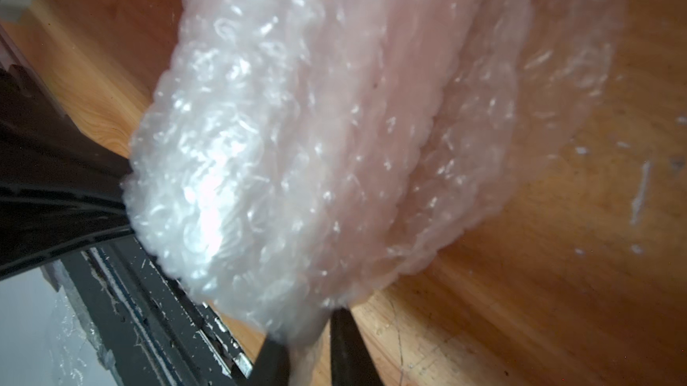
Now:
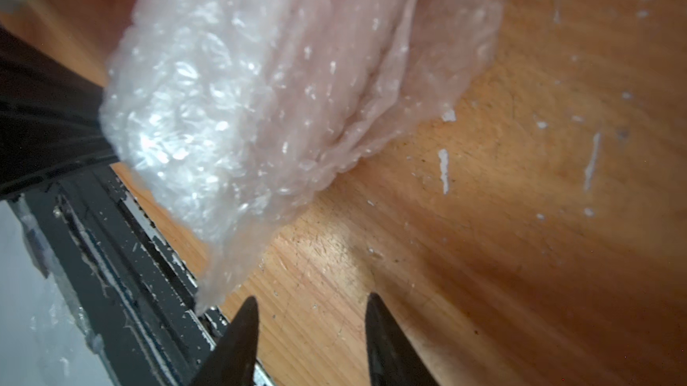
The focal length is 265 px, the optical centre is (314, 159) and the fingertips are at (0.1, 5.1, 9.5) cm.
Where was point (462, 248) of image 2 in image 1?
[491, 283]
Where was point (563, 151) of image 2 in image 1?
[606, 180]
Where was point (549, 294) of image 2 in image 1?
[589, 336]
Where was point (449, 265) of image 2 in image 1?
[475, 299]
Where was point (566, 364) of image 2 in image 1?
out of view
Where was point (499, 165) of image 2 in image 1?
[532, 193]
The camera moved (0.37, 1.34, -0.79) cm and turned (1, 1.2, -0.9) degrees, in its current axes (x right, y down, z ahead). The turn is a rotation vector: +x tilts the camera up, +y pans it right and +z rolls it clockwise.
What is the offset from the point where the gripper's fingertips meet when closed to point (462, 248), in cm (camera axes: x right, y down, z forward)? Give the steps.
In image 1: (491, 283)
Lens distortion: small
With the camera's turn undone = (491, 283) rotated by (-1, -1.2, 0.9) degrees = (483, 290)
Shift in y = 290 - 248 = 42 px
Pixels from centre = 290 - 159 = 131 px
Depth = (focal length × move down - pixels from centre × move ahead) / shift = (265 × 1.34 - 131 × (-0.79)) / 42 = (355.1 - (-103.49)) / 42 = 458.59 / 42 = 10.9 cm
Right of the camera ≈ 6.1 cm
Down from the camera ≈ 3.4 cm
From the fingertips = (right, down, depth) - fingertips = (6.1, 3.4, 10.9) - (0.1, 5.1, 9.5) = (6.0, -1.7, 1.4) cm
Between the fingers? no
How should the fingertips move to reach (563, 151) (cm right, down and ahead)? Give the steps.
In image 1: (606, 180)
Lens distortion: small
With the camera's turn undone = (606, 180) rotated by (-1, -1.2, 0.9) degrees = (594, 189)
Shift in y = 189 - 151 = 38 px
Pixels from centre = 189 - 159 = 30 px
Depth = (focal length × move down - pixels from centre × move ahead) / shift = (265 × 1.34 - 30 × (-0.79)) / 38 = (355.1 - (-23.7)) / 38 = 378.8 / 38 = 10.0 cm
Right of the camera = (x - centre x) × depth / focal length = (563 - 314) × 10.0 / 265 = 9.4 cm
Down from the camera = (y - centre y) × depth / focal length = (151 - 159) × 10.0 / 265 = -0.3 cm
From the fingertips = (right, down, depth) - fingertips = (9.4, -0.3, 10.0) - (0.1, 5.1, 9.5) = (9.3, -5.4, 0.5) cm
Between the fingers? no
